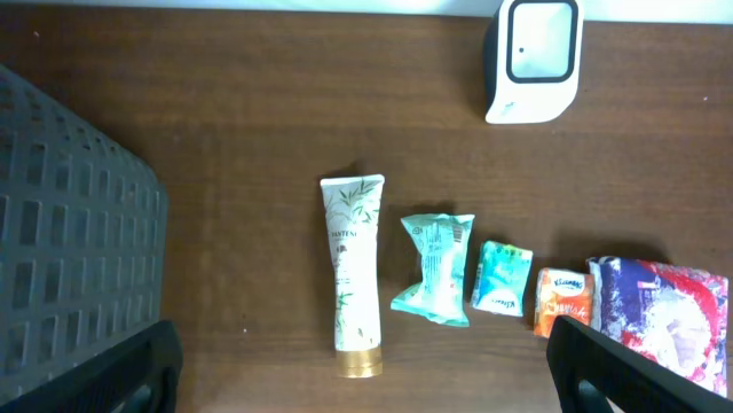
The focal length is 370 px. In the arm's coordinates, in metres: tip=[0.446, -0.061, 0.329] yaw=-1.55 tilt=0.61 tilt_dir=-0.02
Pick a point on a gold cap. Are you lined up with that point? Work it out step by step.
Gold cap: pixel (357, 363)
Where the gripper would land if it went straight down: (359, 282)
Gap right in the image ≈ -0.002 m
Gap up in the image ≈ -0.081 m
Image right, in the arm's axes = (cos(yaw), sin(yaw)) = (cos(-1.55), sin(-1.55)) = (0.021, -1.000)
Image up, in the arm's axes = (-sin(yaw), cos(yaw)) = (1.000, 0.021)
Move = gap right * image right + gap up * image up = -0.002 * (0.021, -1.000) + (-0.081) * (1.000, 0.021) = (-0.081, 0.000) m
New position = tip + move = (0.446, -0.061) + (-0.081, 0.000) = (0.365, -0.061) m
Distance to move = sqrt((-0.081)^2 + 0.000^2) = 0.081 m
Lined up (within 0.02 m)? 0.081 >= 0.02, so no
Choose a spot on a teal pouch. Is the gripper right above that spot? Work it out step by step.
Teal pouch: pixel (439, 231)
Where the gripper would land if it went straight down: (359, 282)
Gap right in the image ≈ 0.085 m
Gap up in the image ≈ 0.054 m
Image right, in the arm's axes = (cos(yaw), sin(yaw)) = (cos(-1.55), sin(-1.55)) = (0.021, -1.000)
Image up, in the arm's axes = (-sin(yaw), cos(yaw)) = (1.000, 0.021)
Move = gap right * image right + gap up * image up = 0.085 * (0.021, -1.000) + 0.054 * (1.000, 0.021) = (0.056, -0.084) m
New position = tip + move = (0.446, -0.061) + (0.056, -0.084) = (0.502, -0.145) m
Distance to move = sqrt(0.056^2 + (-0.084)^2) = 0.101 m
Lined up (within 0.02 m)? 0.101 >= 0.02, so no
